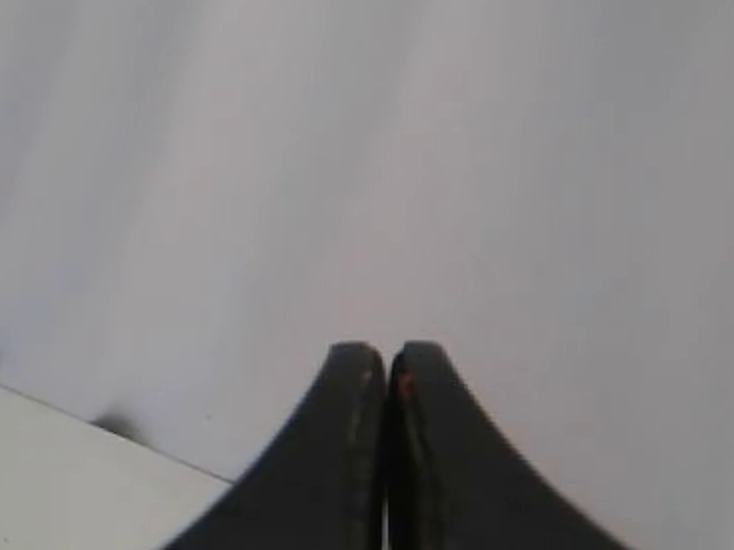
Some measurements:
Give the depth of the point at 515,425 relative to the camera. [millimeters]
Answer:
~591 mm
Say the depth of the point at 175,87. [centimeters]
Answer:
~62.6 cm
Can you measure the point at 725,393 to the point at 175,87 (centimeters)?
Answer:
~37.6 cm
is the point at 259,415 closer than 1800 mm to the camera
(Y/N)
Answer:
Y
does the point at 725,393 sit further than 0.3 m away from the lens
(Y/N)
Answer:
Y
